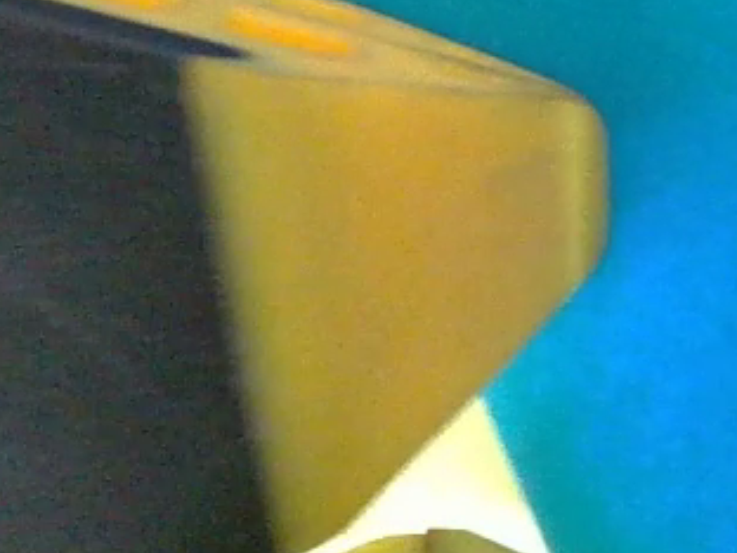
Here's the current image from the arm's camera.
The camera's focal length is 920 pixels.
[request] What's the distance from my viewpoint to the surface at column 166, row 514?
[reply] 6.3 cm
[request] I want to know how far the surface at column 646, row 391 is from the camera.
[reply] 8.9 cm
[request] I'd like to know the distance between the surface at column 461, row 540 and the surface at column 166, row 514.
[reply] 3.5 cm
[request] The surface at column 490, row 495 is how far from the camera?
[reply] 10.9 cm
